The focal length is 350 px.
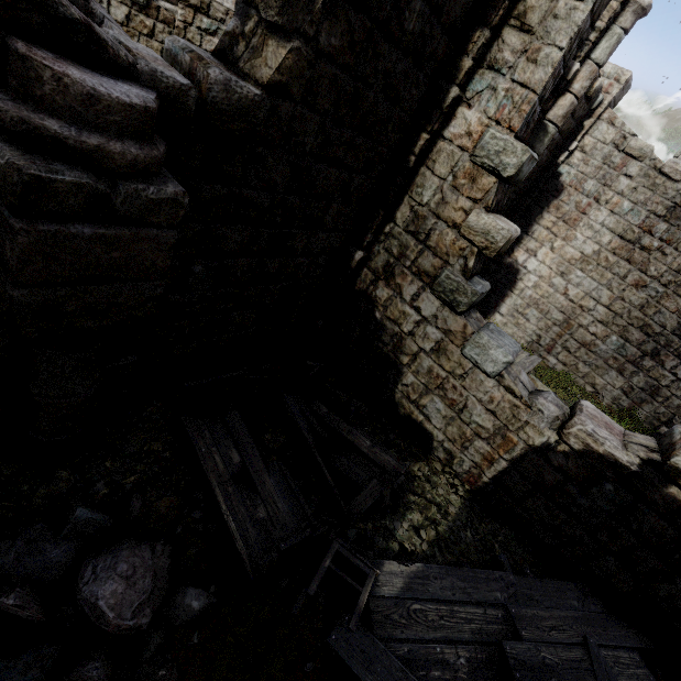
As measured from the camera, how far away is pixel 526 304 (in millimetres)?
13450

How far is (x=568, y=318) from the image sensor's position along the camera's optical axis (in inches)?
502

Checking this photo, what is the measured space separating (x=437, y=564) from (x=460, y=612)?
0.64 m

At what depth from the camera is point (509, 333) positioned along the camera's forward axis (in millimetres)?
14044

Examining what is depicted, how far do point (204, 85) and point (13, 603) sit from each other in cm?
414

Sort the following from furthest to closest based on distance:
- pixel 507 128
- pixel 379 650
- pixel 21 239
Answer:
pixel 507 128
pixel 379 650
pixel 21 239

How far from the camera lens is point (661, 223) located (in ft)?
35.5

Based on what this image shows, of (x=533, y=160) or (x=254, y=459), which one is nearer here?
(x=254, y=459)

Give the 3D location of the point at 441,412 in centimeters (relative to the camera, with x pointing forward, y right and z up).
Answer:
(627, 180, -127)

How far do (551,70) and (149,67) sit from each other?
478 centimetres

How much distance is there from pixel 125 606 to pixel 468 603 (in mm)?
3802

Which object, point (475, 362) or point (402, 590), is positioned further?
point (475, 362)

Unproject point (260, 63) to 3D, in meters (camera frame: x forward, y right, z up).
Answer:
(3.21, -0.73, 2.53)

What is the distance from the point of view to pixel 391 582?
13.6 feet

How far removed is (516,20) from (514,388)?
500 centimetres

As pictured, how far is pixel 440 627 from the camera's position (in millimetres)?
3993

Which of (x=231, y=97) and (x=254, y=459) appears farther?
(x=254, y=459)

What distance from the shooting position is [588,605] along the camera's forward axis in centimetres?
511

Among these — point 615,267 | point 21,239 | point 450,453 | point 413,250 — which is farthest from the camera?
point 615,267

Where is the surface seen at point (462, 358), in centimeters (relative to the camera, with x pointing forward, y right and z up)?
(585, 203, -29)

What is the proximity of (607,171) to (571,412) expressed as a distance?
1010 centimetres

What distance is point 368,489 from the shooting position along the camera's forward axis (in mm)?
4957

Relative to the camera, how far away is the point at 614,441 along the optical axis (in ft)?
16.2
